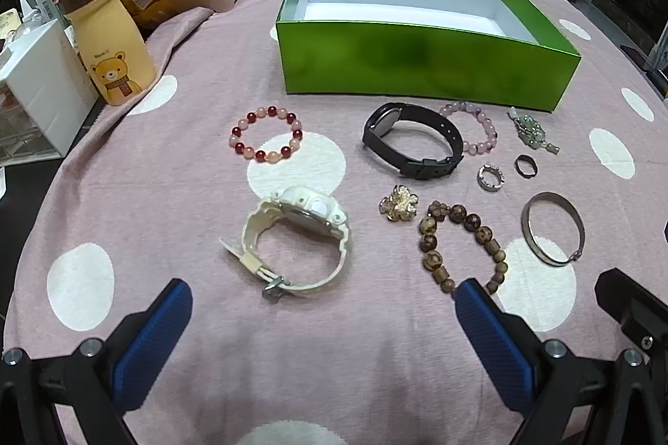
Prompt: Which way, left or right, should the black watch located at (422, 170) be dragged across the image to reach the cream watch located at (315, 212)?
Response: left

Prompt: Picture the camera frozen in place: which way must the bear bottle move to reach the horizontal centre of the image?
Response: right

Prompt: The cream watch located at (315, 212) doesn't move. Which direction in the frame, up or down, does the bear bottle have to travel to reach it?
Response: down

Prompt: To put the bear bottle where the green box located at (483, 44) is, should it go right or left in the photo?
Response: right

Prompt: Looking at this image, is the black watch located at (422, 170) narrow enough for a gripper whose fingers open to 0.098 metres?
Response: yes

